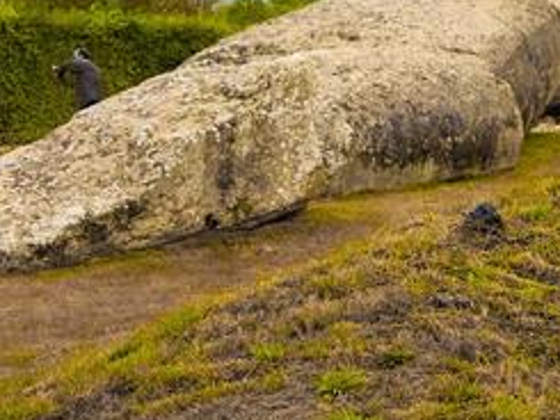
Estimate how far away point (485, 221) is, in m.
11.484
